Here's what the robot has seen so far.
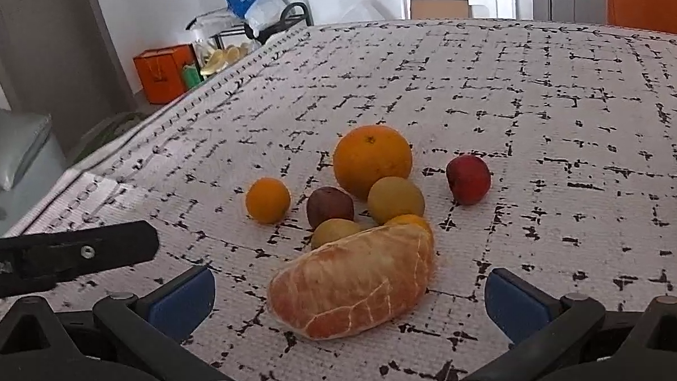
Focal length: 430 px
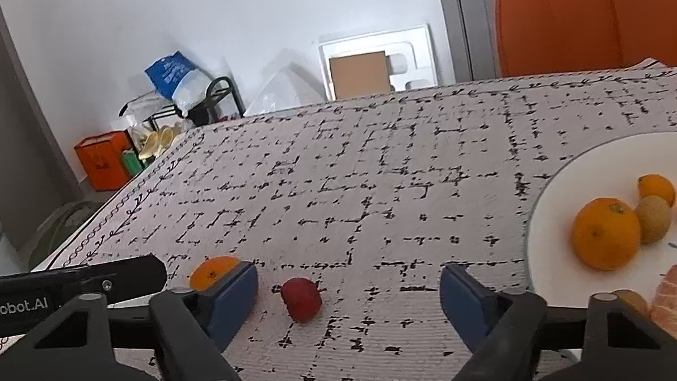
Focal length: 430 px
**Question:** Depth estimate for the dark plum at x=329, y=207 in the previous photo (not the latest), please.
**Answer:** about 0.208m

